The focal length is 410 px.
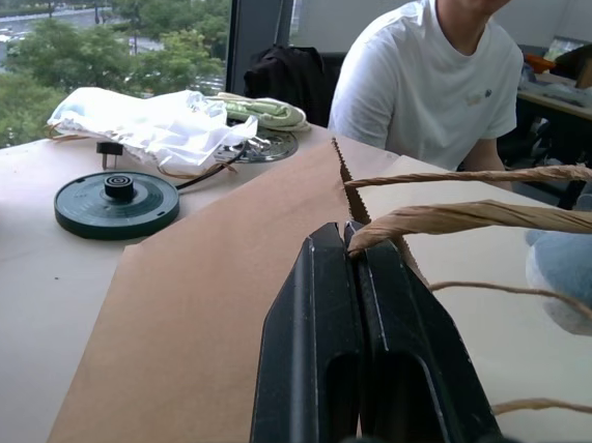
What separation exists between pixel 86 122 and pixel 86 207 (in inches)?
8.15

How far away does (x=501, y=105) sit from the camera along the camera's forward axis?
0.885 metres

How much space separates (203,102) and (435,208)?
0.633m

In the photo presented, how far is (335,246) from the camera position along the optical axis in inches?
2.98

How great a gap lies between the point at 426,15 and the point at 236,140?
0.507 meters

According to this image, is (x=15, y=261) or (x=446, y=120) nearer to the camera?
(x=15, y=261)

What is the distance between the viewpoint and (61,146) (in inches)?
22.38

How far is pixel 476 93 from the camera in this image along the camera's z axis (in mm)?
855

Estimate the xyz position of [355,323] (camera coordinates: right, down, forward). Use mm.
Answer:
(9, 16, 62)

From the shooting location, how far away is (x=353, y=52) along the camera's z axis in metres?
0.855

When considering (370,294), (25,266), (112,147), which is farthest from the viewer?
(112,147)

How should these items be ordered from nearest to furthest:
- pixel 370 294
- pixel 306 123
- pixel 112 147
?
1. pixel 370 294
2. pixel 112 147
3. pixel 306 123

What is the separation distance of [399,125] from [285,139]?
276mm

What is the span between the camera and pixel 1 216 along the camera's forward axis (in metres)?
0.415

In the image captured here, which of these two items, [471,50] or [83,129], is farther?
[471,50]

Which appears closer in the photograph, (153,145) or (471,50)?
(153,145)

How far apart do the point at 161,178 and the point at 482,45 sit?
714mm

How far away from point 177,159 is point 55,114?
0.768ft

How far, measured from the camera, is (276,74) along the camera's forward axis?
0.945m

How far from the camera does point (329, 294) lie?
0.066m

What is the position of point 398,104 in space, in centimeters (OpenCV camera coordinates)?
(21.3, -24.6, 84.3)

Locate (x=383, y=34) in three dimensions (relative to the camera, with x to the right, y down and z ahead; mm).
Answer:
(176, -380, 815)

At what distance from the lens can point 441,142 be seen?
2.865ft
